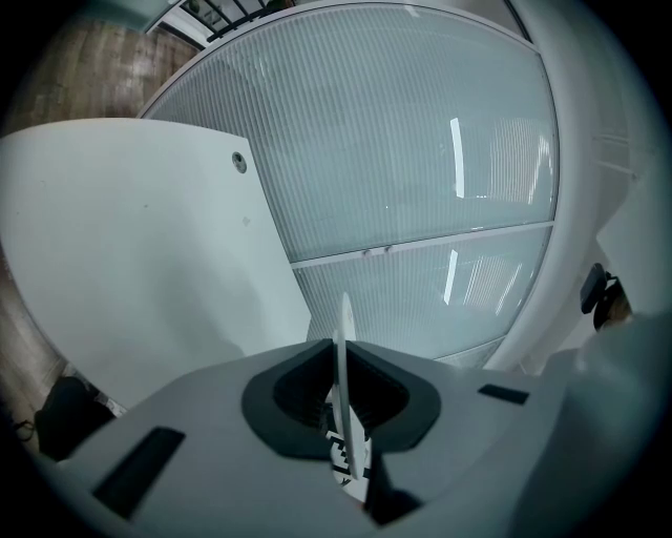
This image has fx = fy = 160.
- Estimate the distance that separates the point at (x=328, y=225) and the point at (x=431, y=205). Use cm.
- About 45.1 cm, straight-line.
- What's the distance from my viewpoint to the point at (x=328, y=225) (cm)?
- Roughly 65.4 cm.
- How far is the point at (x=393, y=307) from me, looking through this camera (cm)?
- Its depth is about 86.1 cm.
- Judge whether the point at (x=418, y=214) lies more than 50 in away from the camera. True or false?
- false
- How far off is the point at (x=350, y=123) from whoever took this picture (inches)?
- The camera is 17.9 in from the point at (x=350, y=123).
